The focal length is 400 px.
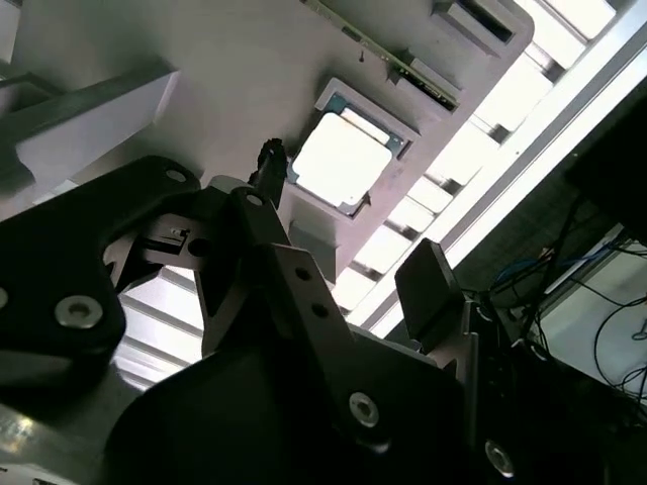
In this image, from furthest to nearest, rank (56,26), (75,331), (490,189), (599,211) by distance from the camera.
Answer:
(599,211) > (490,189) > (56,26) > (75,331)

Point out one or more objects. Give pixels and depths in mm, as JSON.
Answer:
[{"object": "fixture plate", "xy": [202, 61], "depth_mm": 203}, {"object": "table", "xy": [476, 141], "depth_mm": 229}, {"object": "cpu", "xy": [341, 159], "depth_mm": 213}]

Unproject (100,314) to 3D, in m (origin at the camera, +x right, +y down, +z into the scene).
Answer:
(-0.035, 0.012, 0.063)

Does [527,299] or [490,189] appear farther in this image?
[527,299]

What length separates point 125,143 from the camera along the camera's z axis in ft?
0.745

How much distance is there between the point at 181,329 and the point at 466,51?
269 mm

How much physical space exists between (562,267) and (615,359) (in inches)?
21.90

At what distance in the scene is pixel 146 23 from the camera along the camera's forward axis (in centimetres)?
19.5

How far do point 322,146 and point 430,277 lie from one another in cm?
9.9

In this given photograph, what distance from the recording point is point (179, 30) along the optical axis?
196 mm

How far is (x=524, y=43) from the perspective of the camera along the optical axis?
0.194 metres

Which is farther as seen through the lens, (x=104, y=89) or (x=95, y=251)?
(x=104, y=89)

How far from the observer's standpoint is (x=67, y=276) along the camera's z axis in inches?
2.61

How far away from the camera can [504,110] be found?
0.721ft

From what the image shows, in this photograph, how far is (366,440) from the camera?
61 millimetres

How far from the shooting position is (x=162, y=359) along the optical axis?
32.7 centimetres

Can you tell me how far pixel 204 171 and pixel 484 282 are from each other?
126.2cm

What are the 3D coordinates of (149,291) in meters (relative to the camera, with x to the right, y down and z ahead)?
(-0.126, 0.038, 0.290)
